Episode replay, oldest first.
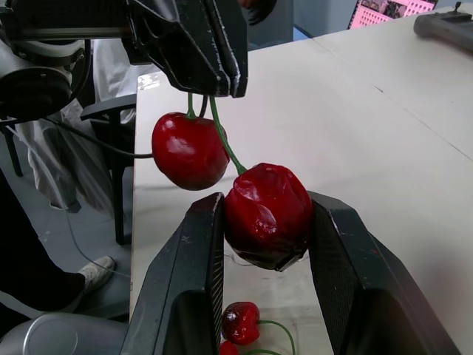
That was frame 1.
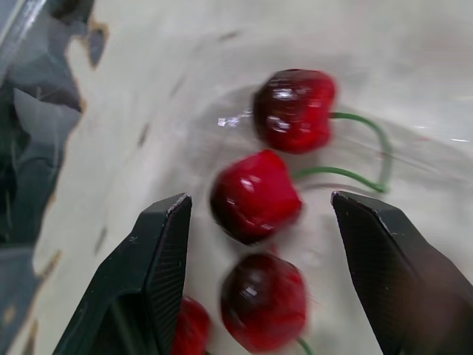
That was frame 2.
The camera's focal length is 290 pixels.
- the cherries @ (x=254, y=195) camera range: 92 mm
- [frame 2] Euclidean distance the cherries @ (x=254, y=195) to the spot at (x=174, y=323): 43 mm
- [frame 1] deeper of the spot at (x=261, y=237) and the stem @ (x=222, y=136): the stem @ (x=222, y=136)
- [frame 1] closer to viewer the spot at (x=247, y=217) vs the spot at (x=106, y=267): the spot at (x=247, y=217)
